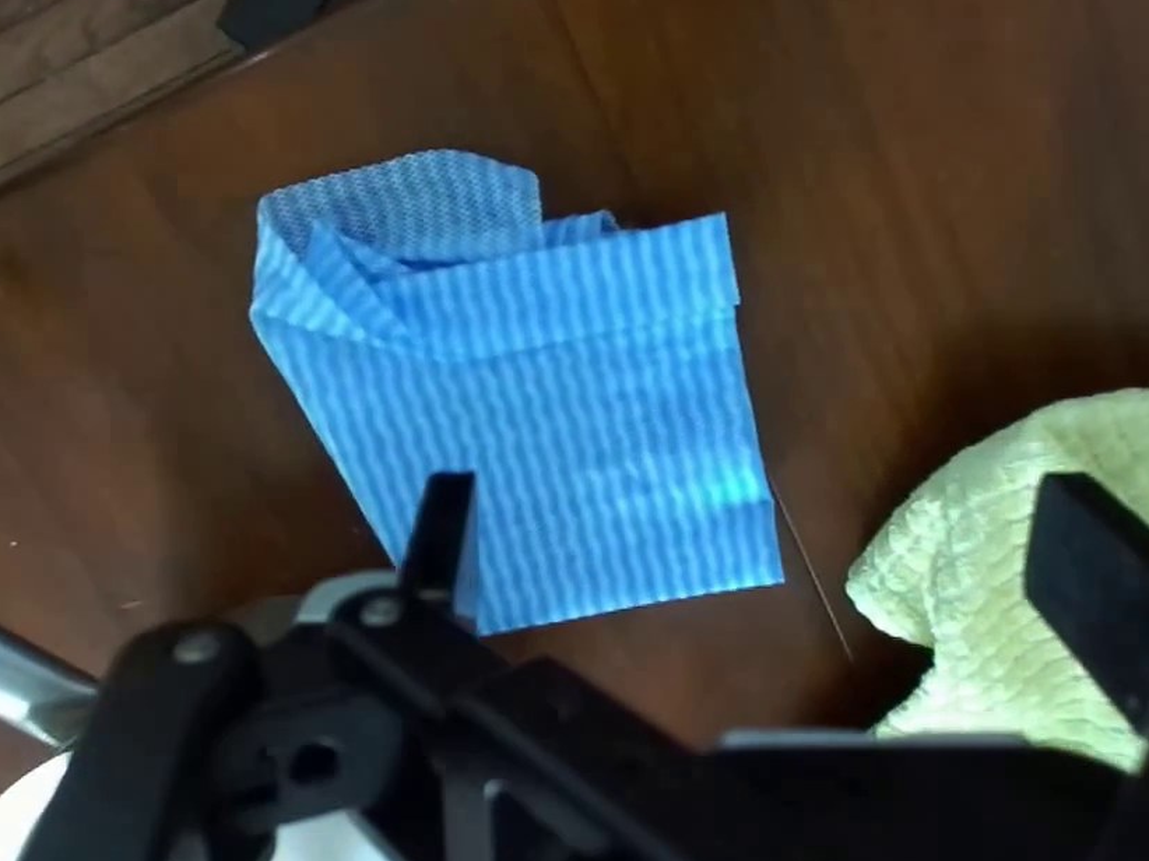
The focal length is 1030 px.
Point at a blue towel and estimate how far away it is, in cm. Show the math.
Pixel: (498, 343)
Edges: (469, 155), (547, 622)
Apparent size = sqrt((547 - 469)^2 + (622 - 155)^2) = 473 px
True size: about 16.0 cm
Distance = focal length * true size / apparent size = 1030 * 16.0 / 473 = 34.8 cm
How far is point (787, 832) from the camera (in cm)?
7.5
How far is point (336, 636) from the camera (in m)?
0.111
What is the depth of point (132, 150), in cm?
32.7
